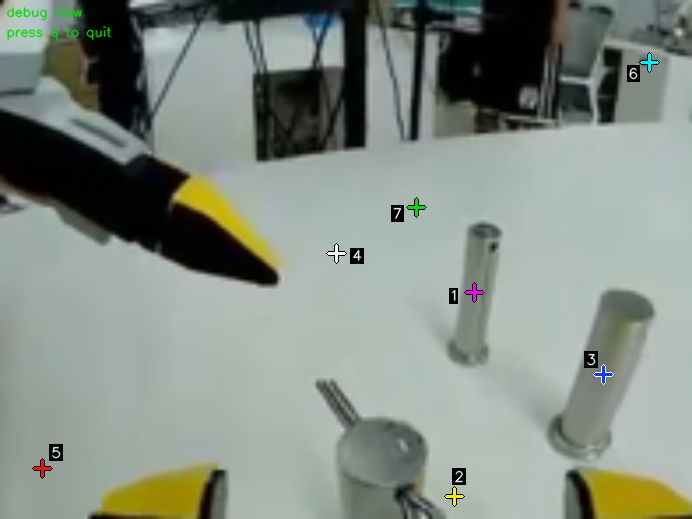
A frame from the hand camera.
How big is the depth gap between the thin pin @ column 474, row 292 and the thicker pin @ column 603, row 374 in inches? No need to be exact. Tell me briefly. by 2 in
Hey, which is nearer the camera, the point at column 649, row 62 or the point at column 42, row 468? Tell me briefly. The point at column 42, row 468, it seems.
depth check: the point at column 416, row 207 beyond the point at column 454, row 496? yes
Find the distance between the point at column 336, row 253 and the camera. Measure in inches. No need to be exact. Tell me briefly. Around 13 in.
